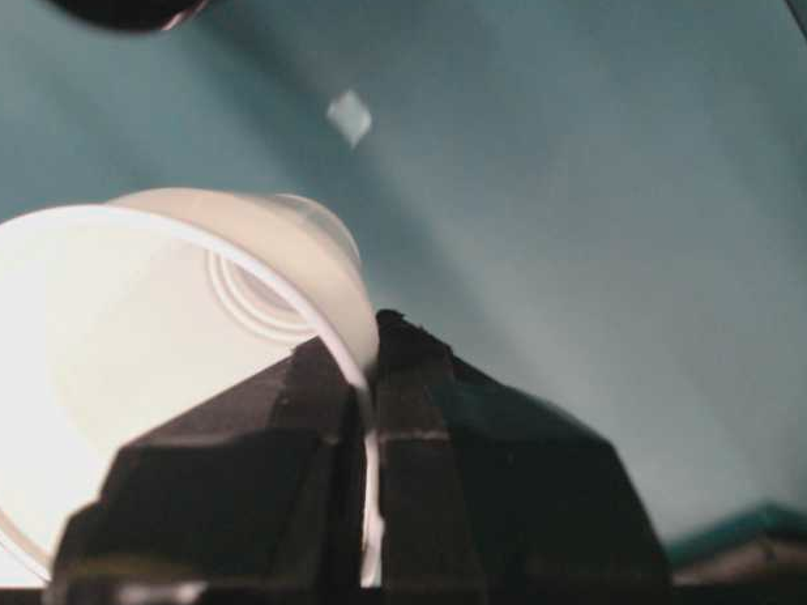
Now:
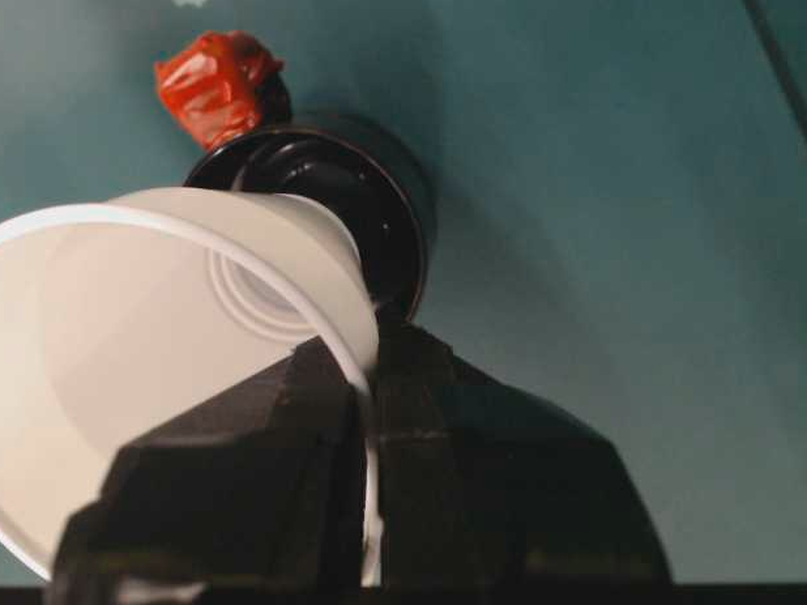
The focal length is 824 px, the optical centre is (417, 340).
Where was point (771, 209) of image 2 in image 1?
out of view
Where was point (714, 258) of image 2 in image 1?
out of view
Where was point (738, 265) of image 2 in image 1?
out of view
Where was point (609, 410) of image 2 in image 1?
[493, 61]
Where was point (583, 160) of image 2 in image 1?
out of view
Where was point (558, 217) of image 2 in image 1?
out of view
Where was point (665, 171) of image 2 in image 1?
out of view
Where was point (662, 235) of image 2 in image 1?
out of view
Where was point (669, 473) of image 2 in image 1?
[560, 120]
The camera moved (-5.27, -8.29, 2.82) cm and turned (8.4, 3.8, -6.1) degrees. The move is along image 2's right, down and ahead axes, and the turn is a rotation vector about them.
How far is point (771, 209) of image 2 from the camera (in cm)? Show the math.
Same point in image 1: out of view, so can't triangulate
Depth by eye ≈ 26.7 cm
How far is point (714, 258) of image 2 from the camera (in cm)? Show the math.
Same point in image 1: out of view, so can't triangulate
Depth by eye ≈ 27.4 cm
